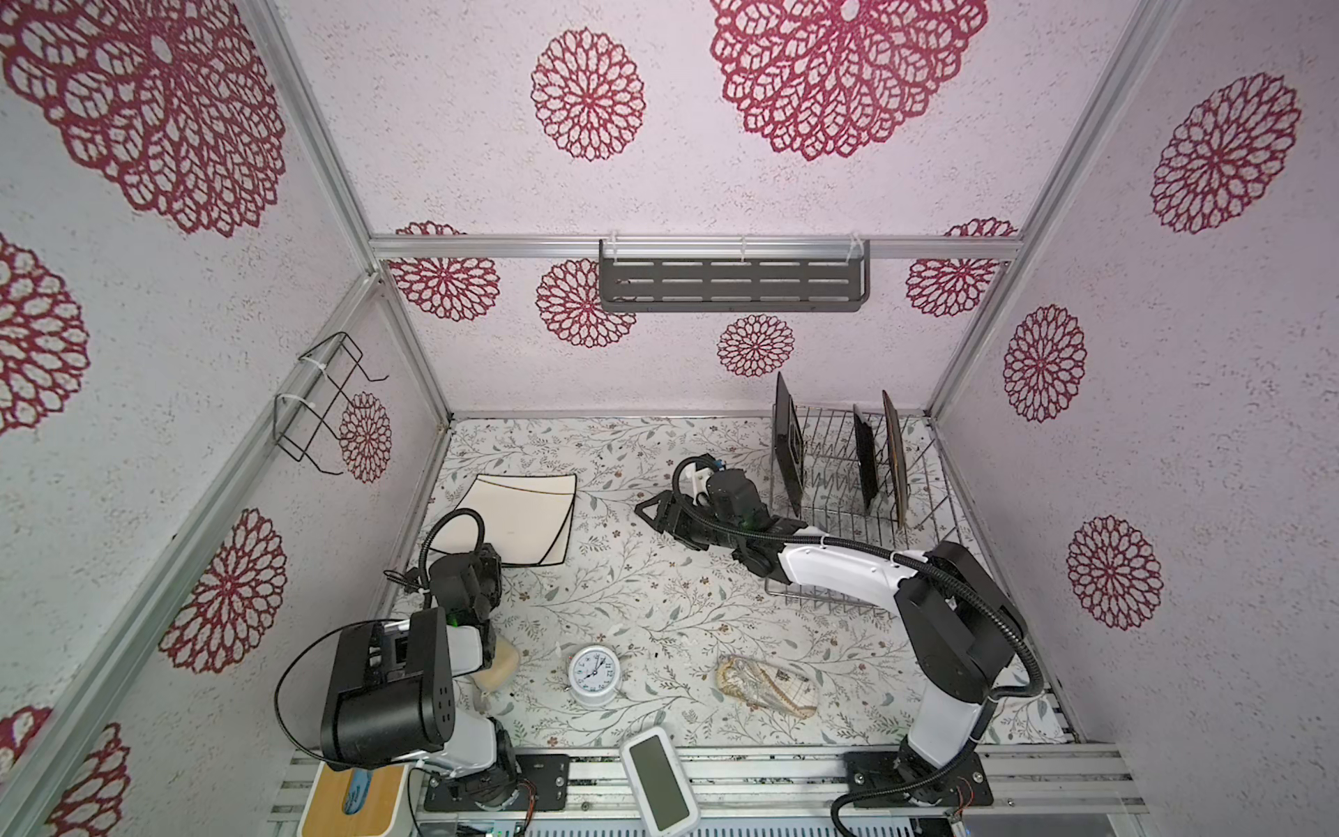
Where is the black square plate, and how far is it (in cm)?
(788, 444), 92.2 cm
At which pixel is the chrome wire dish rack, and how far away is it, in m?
(834, 504), 1.077 m
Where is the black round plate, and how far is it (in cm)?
(865, 434), 95.3 cm
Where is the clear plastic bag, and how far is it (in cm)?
(762, 688), 81.5 cm
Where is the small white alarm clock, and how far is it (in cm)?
(595, 674), 82.2 cm
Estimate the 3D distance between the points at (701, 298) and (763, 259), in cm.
13.5
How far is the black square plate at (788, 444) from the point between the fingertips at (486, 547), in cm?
57.3
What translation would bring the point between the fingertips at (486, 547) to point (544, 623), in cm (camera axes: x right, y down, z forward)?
11.0, 13.0, -2.3
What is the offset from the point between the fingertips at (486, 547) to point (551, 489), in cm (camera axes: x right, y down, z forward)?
8.6, -9.8, 13.8
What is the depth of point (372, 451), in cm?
98.9
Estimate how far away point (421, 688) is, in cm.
45.6
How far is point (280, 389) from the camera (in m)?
0.75
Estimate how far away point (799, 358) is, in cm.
117.6
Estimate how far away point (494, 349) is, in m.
1.13
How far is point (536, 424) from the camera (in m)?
1.22
